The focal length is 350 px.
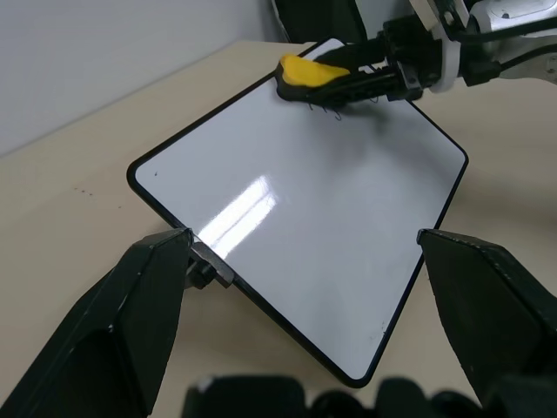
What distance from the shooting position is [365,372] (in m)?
0.21

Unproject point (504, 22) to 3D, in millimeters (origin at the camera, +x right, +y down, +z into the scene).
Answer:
(150, -125, 224)

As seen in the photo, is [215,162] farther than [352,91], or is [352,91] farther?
[352,91]

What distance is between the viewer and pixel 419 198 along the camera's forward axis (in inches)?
11.65

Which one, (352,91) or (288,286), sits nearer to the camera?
(288,286)

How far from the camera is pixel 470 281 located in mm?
79

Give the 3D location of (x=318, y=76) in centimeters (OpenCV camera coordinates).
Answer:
(3.3, -11.0, 27.9)

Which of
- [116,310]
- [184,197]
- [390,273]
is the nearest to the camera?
[116,310]

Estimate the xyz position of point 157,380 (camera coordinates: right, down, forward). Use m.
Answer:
(-0.026, 0.038, 0.075)

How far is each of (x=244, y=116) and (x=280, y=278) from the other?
0.12 m

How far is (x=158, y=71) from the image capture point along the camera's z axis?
2.173 ft

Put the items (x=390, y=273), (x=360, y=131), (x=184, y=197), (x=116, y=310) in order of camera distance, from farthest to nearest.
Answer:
(x=360, y=131) → (x=390, y=273) → (x=184, y=197) → (x=116, y=310)

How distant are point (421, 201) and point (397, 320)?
113 mm

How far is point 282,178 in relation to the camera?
245 millimetres

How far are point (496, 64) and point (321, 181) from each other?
0.16 m

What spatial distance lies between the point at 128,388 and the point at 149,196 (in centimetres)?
14.5

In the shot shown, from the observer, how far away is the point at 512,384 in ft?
0.17

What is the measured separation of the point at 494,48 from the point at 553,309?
0.26 meters

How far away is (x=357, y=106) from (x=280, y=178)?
0.396 ft

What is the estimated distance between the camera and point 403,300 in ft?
0.79

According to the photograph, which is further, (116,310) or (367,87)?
(367,87)

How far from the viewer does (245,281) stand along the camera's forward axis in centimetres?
20.3

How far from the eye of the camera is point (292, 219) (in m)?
0.23
